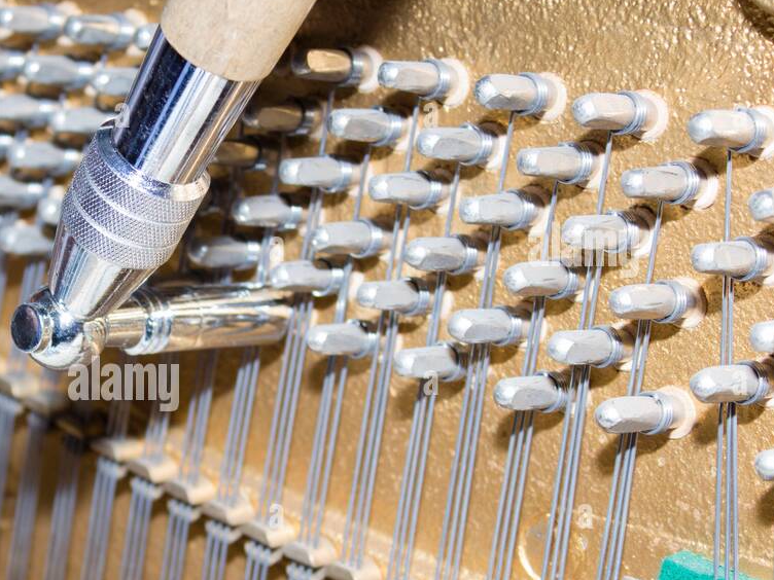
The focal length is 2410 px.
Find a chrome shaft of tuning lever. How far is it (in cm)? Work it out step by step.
Position in the image: (194, 319)
Edges: (86, 327), (289, 311)
Size in the image = √((289 − 86)² + (327 − 311)²) = 204 px
Real size ≈ 4.5 cm
Distance from the camera = focal length × real size ÷ size in the image = 2410 × 4.5 ÷ 204 = 53.2 cm
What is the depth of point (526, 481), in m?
0.511
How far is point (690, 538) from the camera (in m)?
0.488
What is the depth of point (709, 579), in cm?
48.3
